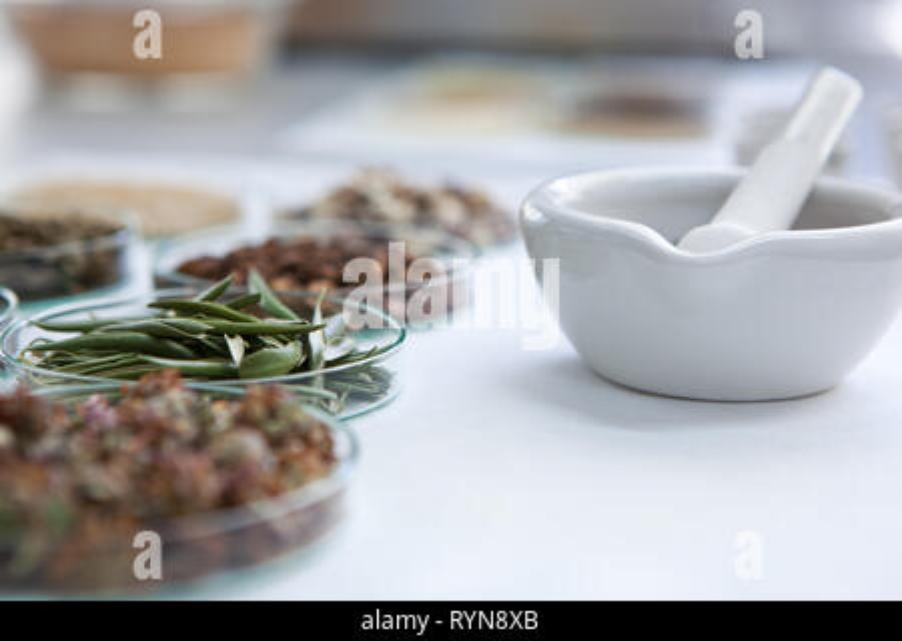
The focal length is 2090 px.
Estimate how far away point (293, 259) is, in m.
0.665
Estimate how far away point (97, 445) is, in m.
0.474
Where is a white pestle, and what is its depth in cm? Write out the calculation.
Location: (782, 167)
Endpoints: (714, 251), (854, 81)
Apparent size = sqrt((854 - 714)**2 + (251 - 81)**2) = 220 px
Actual size ~ 6.4 cm
Depth = focal length * actual size / apparent size = 2090 * 6.4 / 220 = 60.8 cm
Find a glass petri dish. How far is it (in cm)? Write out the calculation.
Location: (387, 297)
Endpoints: (159, 249), (472, 277)
Apparent size = sqrt((472 - 159)**2 + (277 - 249)**2) = 314 px
Actual size ~ 10.0 cm
Depth = focal length * actual size / apparent size = 2090 * 10.0 / 314 = 66.6 cm
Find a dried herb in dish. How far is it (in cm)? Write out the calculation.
Location: (217, 343)
Endpoints: (37, 339), (381, 351)
Apparent size = sqrt((381 - 37)**2 + (351 - 339)**2) = 344 px
Actual size ~ 9.3 cm
Depth = focal length * actual size / apparent size = 2090 * 9.3 / 344 = 56.5 cm
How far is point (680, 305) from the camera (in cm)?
55.9
